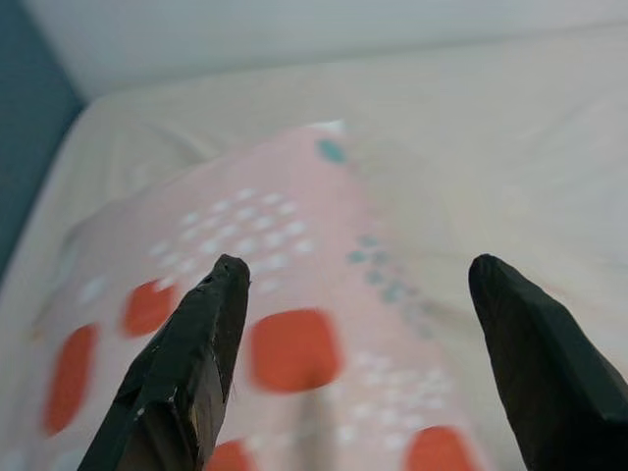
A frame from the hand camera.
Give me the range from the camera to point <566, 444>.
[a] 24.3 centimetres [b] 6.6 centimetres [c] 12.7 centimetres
b
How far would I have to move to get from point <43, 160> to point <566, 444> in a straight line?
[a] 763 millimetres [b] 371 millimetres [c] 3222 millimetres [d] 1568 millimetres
a
